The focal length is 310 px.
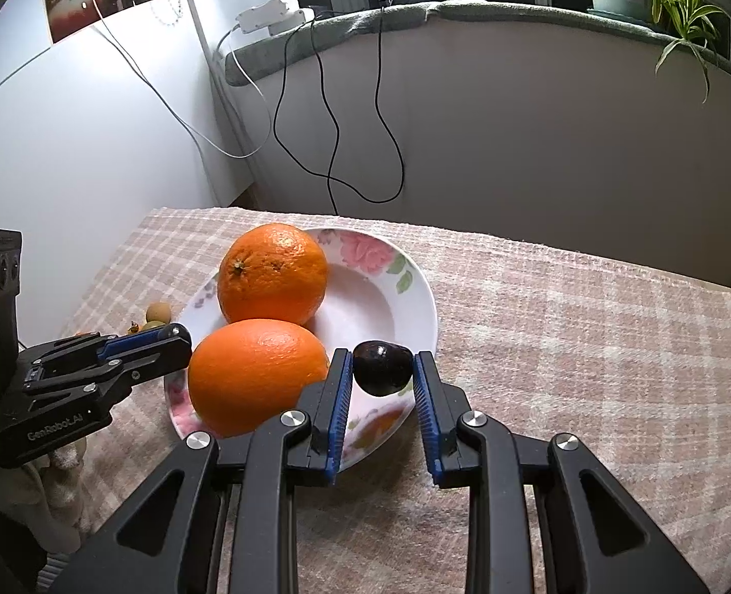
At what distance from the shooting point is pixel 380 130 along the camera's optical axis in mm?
473

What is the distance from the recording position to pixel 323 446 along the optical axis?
0.07 m

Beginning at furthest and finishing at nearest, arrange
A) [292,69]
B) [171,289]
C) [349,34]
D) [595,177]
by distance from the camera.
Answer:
[292,69] → [595,177] → [349,34] → [171,289]

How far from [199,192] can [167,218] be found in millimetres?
204

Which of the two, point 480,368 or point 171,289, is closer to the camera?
point 480,368

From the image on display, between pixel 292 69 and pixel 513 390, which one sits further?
pixel 292 69

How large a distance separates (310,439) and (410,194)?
55.0 centimetres

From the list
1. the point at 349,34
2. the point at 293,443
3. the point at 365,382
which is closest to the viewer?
the point at 293,443

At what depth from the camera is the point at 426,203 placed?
567mm

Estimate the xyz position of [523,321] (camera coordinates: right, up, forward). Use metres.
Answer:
(0.102, -0.017, 0.183)

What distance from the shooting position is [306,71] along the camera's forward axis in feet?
1.36

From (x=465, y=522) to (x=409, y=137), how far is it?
1.695ft

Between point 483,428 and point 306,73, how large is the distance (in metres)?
0.55

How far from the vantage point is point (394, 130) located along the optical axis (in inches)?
18.43

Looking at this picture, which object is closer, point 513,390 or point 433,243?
point 513,390

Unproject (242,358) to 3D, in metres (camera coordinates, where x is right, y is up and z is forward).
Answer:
(-0.054, -0.027, 0.126)

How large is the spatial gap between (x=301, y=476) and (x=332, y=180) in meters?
0.60

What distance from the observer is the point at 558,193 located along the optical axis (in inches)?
16.93

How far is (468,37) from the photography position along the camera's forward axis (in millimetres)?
299

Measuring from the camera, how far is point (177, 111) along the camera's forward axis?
451mm

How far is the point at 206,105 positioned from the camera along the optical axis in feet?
1.65

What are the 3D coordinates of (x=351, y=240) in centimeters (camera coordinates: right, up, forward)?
(-1.0, 4.0, 21.8)

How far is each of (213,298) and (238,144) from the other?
0.56 m
